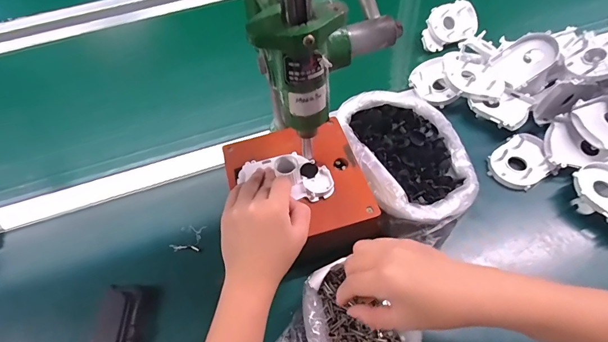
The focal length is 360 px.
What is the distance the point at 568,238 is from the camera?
1.389 ft

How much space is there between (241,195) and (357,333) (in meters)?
0.172

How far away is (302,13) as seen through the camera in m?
0.250

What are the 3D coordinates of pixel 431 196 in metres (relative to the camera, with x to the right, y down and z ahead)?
(0.159, 0.031, 0.453)

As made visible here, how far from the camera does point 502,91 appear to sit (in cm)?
52.8

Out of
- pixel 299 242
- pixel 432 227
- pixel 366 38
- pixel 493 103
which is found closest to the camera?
pixel 366 38

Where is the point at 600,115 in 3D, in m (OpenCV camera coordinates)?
(0.380, -0.071, 0.466)

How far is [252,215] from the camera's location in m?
0.333

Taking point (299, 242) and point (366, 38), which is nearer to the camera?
point (366, 38)

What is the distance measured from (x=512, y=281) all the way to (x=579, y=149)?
0.275 metres

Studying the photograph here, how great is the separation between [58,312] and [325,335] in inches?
12.30

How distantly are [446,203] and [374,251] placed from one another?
5.98 inches

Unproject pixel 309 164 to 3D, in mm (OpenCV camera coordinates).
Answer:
(6, -8, 422)

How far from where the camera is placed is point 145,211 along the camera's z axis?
50.4 centimetres

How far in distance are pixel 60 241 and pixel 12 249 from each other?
55 mm

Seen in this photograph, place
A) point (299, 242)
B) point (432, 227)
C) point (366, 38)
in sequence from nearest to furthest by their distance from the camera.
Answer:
1. point (366, 38)
2. point (299, 242)
3. point (432, 227)

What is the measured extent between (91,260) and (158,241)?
8.6 cm

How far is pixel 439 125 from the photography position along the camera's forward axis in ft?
1.633

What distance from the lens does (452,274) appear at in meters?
0.290

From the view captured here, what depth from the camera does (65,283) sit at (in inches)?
17.33

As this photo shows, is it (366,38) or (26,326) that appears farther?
(26,326)

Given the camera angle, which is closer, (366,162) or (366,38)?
(366,38)

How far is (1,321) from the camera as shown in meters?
0.413
